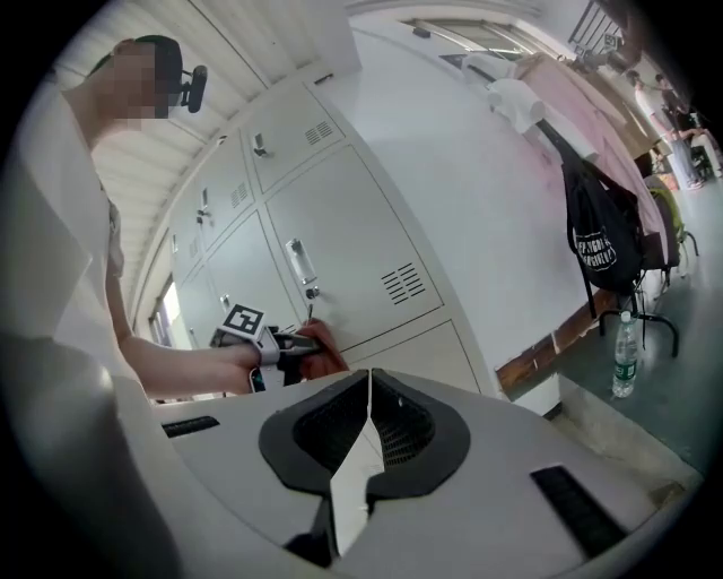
Which one's further back, the surface at (220,232) or the surface at (327,437)? Format: JSON
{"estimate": "surface at (220,232)"}
How far does the camera sit from the surface at (312,204)? I need it in cm. Format: JSON
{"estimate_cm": 35.4}
What distance separates the surface at (285,204) from the camera? I need it in cm. Format: JSON
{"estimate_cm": 36.8}
What depth does the camera see the surface at (437,294) at? I need it in cm. Format: JSON
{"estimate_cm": 30.0}
Range to the surface at (339,235)? I need it in cm. Format: JSON
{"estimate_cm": 34.1}
How far is the surface at (282,323) from where the picture was taken? I need it in cm. Format: JSON
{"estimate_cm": 36.6}
